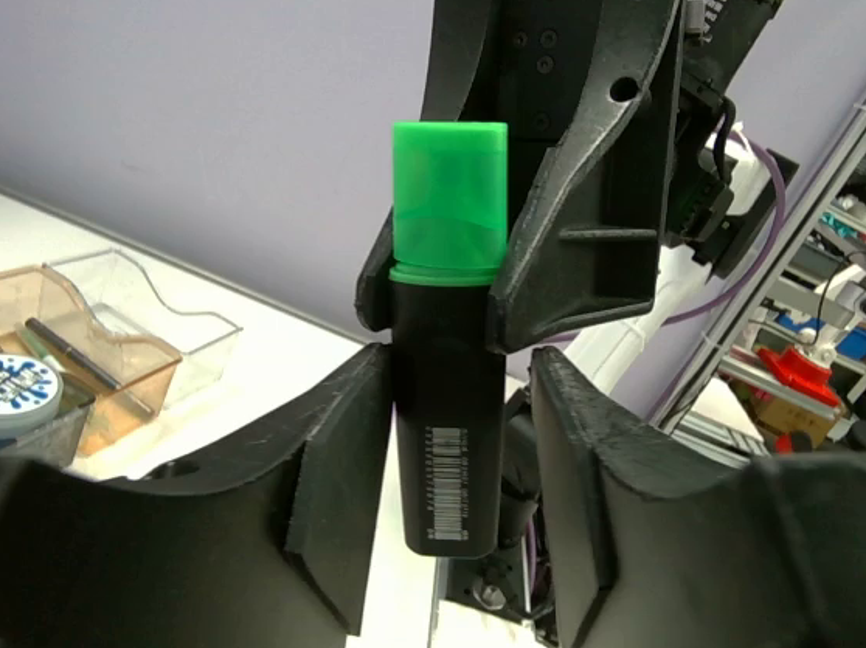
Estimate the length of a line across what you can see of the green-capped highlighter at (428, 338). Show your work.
Physical span ≈ 2.1 cm
Edges: (394, 338), (485, 339)
Span in the image = √((485 − 394)² + (339 − 338)²) = 91 px
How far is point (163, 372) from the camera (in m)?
0.488
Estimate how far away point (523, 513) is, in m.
0.546
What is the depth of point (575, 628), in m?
0.085
